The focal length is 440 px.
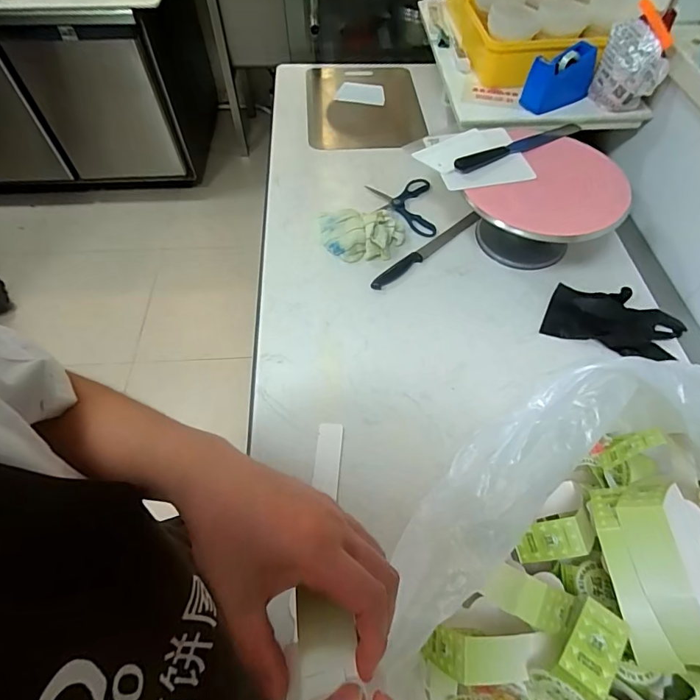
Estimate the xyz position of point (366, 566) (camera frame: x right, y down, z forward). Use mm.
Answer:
(10, 122, 252)

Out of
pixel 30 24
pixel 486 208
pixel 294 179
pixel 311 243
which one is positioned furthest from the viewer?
pixel 30 24

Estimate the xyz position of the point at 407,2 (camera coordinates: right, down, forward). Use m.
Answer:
(0.280, -1.675, 2.109)

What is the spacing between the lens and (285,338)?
0.741 m

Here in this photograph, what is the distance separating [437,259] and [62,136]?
79.77 inches

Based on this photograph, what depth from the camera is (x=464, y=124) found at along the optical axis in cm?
84.5

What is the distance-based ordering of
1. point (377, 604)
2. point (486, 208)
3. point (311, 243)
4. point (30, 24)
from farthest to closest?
point (30, 24), point (311, 243), point (486, 208), point (377, 604)

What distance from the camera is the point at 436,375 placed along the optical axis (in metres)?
0.707

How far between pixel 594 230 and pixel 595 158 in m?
0.176

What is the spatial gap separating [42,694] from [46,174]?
2426 millimetres

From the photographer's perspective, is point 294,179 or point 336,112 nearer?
point 294,179

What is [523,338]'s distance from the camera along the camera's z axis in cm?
75.3

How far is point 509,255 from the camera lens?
33.74 inches

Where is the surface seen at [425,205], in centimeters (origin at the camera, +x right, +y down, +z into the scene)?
(16.2, -30.6, 92.9)

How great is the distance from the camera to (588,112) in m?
0.854

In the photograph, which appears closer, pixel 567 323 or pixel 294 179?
pixel 567 323

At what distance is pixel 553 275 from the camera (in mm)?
824

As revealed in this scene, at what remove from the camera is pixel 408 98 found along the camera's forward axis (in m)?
1.142

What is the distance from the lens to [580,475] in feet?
1.666

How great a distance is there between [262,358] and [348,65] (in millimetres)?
1027

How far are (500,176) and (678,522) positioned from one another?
59.7cm

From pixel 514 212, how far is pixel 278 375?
475 mm
